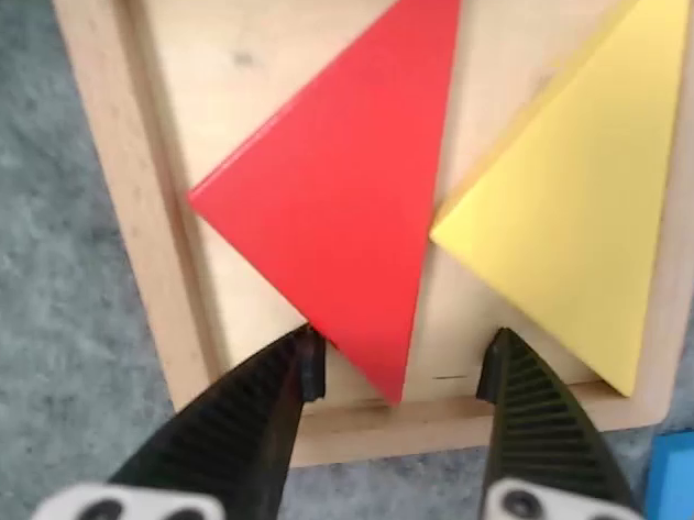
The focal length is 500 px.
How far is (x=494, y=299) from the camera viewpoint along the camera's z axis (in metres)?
0.131

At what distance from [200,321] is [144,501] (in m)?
0.055

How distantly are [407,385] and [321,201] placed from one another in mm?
59

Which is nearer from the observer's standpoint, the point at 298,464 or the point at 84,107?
the point at 84,107

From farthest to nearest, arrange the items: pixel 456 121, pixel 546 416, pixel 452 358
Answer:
1. pixel 452 358
2. pixel 456 121
3. pixel 546 416

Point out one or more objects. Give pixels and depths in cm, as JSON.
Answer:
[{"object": "yellow triangle", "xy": [569, 217], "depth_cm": 11.8}, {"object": "square wooden tray", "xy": [106, 163], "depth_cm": 10.4}, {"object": "red triangle", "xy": [338, 217], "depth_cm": 11.3}]

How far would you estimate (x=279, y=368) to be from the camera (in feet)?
0.355

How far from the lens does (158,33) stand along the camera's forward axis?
4.01 inches

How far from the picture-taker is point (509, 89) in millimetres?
112

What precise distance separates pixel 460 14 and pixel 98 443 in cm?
13.6

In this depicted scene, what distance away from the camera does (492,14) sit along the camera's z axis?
0.106 m

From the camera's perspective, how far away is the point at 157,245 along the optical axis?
0.364 feet

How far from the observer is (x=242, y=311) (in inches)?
4.95

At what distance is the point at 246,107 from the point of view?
108 millimetres

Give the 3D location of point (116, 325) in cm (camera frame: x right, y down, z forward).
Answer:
(-5.5, 1.6, 12.0)

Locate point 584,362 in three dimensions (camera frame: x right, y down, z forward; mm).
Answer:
(62, 27, 132)

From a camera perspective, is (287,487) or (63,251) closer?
(63,251)

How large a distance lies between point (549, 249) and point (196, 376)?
91 mm
